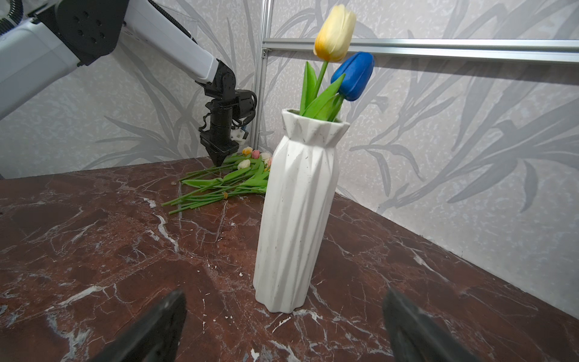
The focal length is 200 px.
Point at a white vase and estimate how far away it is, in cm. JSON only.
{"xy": [302, 182], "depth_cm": 20.5}
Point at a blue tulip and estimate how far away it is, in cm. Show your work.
Location: (356, 67)
Opposite edges: (343, 62), (366, 84)
Size in the image = sqrt((366 - 343)^2 + (84 - 62)^2) = 32 px
Actual size ≈ 3.0 cm
Depth = focal length * actual size / size in the image = 200 * 3.0 / 32 = 18.8 cm
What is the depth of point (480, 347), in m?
0.283
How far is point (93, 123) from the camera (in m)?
0.560
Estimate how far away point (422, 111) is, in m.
0.502
